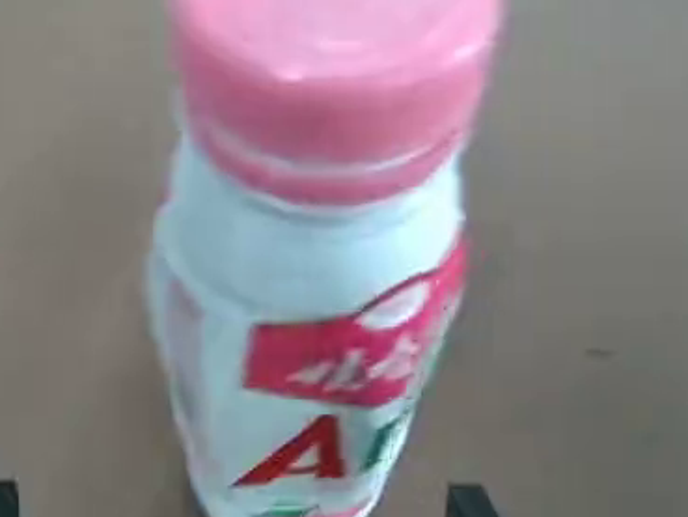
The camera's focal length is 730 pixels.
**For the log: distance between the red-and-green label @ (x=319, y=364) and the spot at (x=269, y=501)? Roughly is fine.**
roughly 3 inches

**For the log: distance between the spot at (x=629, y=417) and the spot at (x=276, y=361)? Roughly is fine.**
roughly 8 inches

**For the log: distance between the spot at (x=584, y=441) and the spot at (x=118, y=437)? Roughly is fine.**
roughly 7 inches

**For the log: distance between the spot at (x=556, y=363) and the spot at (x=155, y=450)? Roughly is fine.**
roughly 6 inches

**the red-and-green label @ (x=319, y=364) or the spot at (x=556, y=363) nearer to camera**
the red-and-green label @ (x=319, y=364)

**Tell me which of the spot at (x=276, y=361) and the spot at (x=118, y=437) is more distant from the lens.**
the spot at (x=118, y=437)

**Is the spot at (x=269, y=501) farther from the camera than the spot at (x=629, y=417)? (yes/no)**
no

